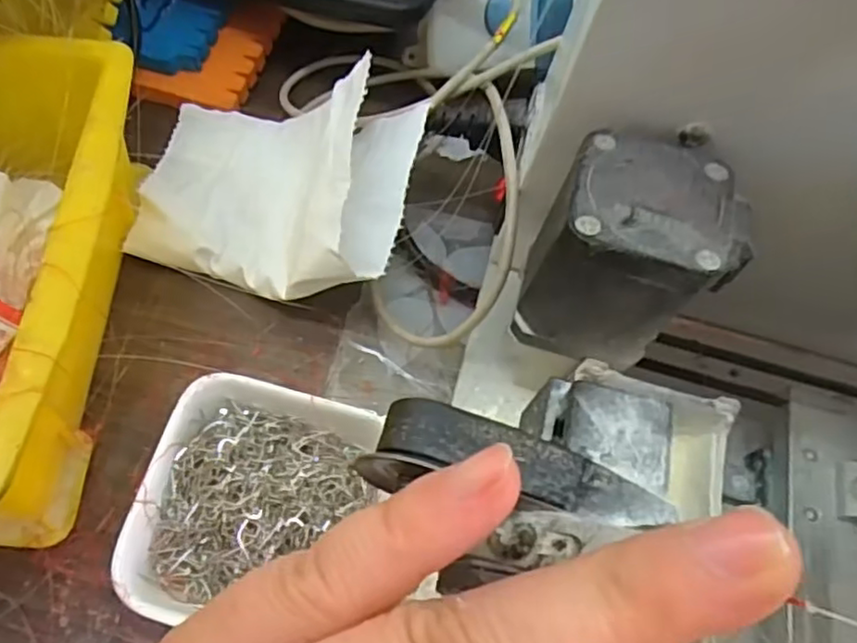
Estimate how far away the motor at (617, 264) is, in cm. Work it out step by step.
Endpoints: (527, 256), (752, 254)
Real span: about 6.9 cm
Span in pixels = sqrt((752 - 527)^2 + (256 - 254)^2) = 225 px
Focal length: about 660 px
Distance from the camera = focal length * real span / span in pixels = 660 * 6.9 / 225 = 20.2 cm
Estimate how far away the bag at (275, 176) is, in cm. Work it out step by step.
Endpoints: (139, 186), (407, 184)
Real span: about 11.4 cm
Span in pixels = sqrt((407 - 139)^2 + (186 - 184)^2) = 268 px
Distance from the camera = focal length * real span / span in pixels = 660 * 11.4 / 268 = 28.1 cm
